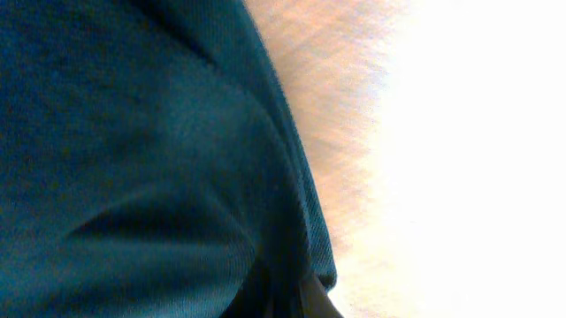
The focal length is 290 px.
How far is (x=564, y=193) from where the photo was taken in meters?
0.097

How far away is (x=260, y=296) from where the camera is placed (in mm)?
62

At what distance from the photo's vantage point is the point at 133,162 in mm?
115

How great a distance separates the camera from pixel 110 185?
0.118 metres

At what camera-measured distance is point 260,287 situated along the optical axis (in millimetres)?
66

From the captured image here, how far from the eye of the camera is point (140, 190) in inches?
4.67
